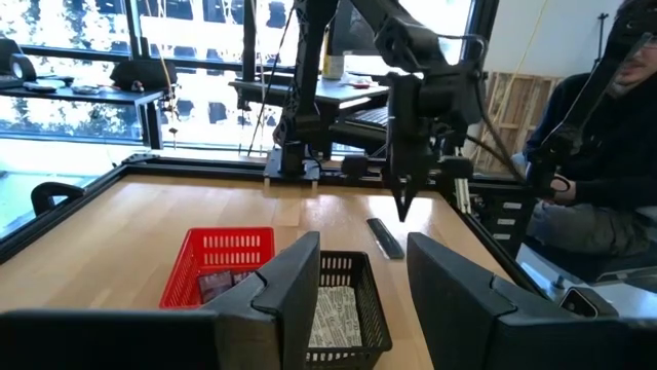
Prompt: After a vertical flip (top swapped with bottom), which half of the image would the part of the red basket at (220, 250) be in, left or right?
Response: Left

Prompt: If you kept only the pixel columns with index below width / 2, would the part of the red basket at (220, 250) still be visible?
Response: Yes

